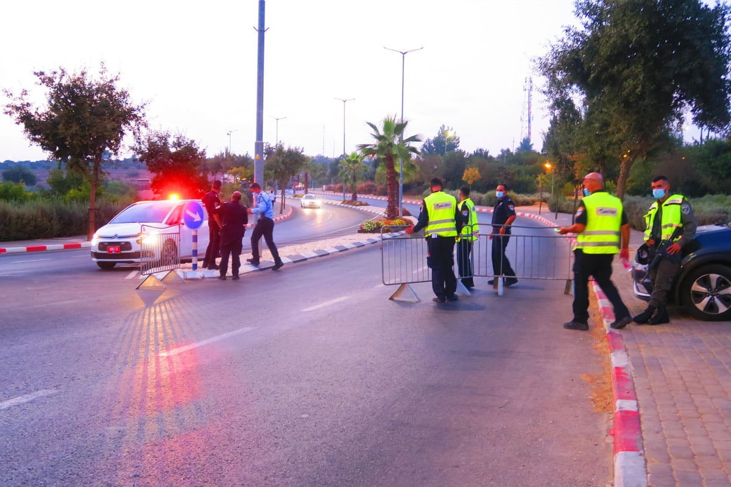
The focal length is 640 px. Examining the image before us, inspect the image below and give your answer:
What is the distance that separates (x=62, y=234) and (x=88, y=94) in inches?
270

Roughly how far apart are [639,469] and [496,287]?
8.30 meters

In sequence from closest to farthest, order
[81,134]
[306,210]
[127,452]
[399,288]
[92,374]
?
[127,452] → [92,374] → [399,288] → [81,134] → [306,210]

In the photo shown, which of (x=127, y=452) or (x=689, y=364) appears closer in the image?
(x=127, y=452)

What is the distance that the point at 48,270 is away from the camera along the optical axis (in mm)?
15000

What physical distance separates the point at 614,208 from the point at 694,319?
6.32 ft

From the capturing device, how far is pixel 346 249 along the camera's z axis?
21359mm

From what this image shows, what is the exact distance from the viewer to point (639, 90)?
13.4m

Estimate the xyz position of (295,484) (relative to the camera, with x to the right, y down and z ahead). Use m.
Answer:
(-0.42, 1.45, 3.88)

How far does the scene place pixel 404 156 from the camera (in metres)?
32.9

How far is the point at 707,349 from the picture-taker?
6793 mm

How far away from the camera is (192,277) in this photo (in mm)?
13555

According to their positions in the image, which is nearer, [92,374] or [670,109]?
[92,374]

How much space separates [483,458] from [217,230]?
11.1 metres

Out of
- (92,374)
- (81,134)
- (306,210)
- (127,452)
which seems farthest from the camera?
(306,210)

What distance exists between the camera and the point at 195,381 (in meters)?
5.89

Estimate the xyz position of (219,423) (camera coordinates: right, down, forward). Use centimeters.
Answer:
(-110, 136, 485)

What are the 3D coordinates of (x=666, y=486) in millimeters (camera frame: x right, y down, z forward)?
(1734, 1398, 3703)

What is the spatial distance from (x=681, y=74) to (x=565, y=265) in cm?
502

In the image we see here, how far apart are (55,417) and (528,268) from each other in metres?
12.2

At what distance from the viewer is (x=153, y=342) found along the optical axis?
7.44 metres

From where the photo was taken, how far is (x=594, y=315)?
31.3ft
